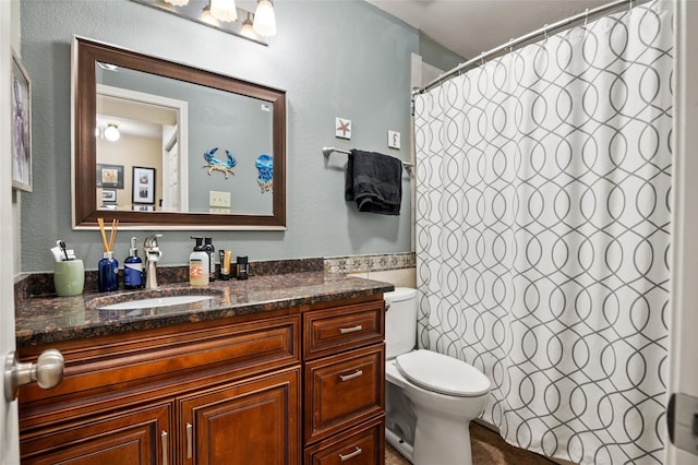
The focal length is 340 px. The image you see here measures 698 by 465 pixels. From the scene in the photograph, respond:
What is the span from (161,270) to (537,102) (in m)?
1.85

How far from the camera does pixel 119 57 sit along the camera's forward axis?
133 centimetres

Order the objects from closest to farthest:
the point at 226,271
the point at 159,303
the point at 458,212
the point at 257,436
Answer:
1. the point at 257,436
2. the point at 159,303
3. the point at 226,271
4. the point at 458,212

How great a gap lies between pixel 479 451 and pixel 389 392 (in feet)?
1.76

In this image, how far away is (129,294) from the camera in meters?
1.24

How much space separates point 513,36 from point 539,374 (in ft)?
7.51

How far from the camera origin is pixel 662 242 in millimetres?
1259

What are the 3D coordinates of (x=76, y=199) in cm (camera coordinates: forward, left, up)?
(125, 101, 12)

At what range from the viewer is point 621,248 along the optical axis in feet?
4.42

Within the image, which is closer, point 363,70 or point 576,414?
point 576,414

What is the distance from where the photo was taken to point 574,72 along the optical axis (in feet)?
4.83

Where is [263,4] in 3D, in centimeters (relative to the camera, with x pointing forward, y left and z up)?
(152, 39, 103)

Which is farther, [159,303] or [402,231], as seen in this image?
[402,231]

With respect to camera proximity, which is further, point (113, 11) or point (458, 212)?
point (458, 212)

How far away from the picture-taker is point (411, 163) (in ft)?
7.43

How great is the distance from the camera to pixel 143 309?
3.23 ft

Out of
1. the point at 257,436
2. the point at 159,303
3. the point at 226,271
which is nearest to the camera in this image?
the point at 257,436

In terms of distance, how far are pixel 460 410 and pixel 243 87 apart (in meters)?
1.78

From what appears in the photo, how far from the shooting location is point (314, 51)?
1.85m

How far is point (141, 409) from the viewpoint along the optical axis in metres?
0.89

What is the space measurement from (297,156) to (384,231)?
737mm

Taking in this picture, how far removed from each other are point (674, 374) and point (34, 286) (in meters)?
1.65

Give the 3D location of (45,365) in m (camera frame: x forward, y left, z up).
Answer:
(0.48, 0.43, -0.19)
